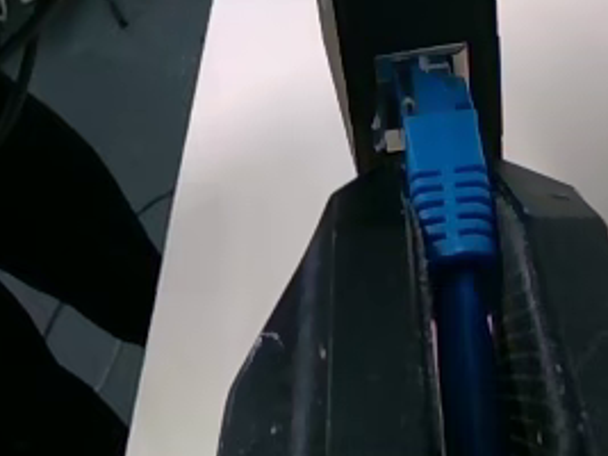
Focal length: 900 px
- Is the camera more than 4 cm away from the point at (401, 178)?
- yep
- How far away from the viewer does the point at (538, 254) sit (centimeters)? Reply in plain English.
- The depth of the point at (538, 254) is 7.2 cm.
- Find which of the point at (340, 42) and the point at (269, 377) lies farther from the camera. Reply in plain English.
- Looking at the point at (340, 42) and the point at (269, 377), the one further back is the point at (340, 42).
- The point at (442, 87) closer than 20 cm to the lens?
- yep
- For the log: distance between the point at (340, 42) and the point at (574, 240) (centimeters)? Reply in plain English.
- Going straight from the point at (340, 42) to the point at (574, 240) covers 4.4 cm.
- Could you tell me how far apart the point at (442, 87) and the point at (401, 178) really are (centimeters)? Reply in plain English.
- Between the point at (442, 87) and the point at (401, 178), the distance is 1.9 cm.
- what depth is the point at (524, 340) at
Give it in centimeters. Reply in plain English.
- From the lens, the point at (524, 340) is about 7.0 cm away.
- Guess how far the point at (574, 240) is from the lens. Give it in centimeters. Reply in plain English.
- From the viewpoint of this photo, the point at (574, 240) is 7.3 cm away.
